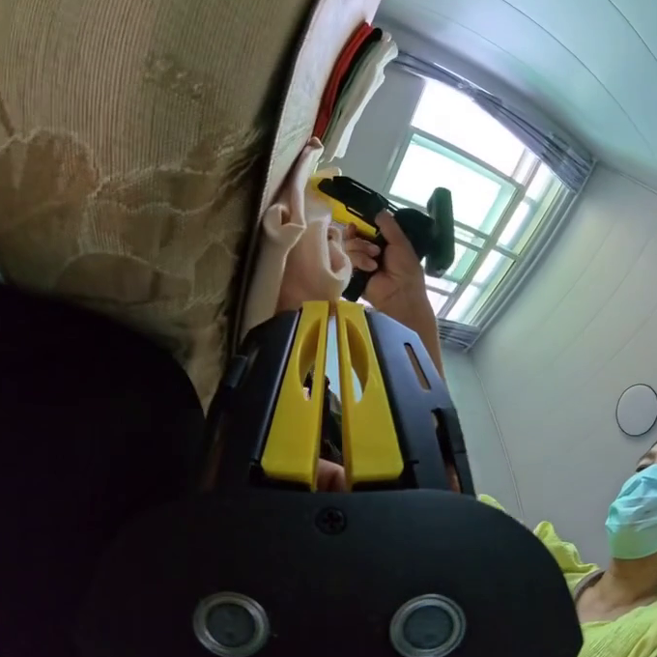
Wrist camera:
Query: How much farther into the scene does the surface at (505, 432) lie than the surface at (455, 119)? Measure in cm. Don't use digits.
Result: eighty-four centimetres
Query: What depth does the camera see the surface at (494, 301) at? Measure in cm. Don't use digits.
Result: three hundred twelve centimetres
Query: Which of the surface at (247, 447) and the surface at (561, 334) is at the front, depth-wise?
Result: the surface at (247, 447)
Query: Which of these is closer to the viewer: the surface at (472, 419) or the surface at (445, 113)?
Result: the surface at (445, 113)
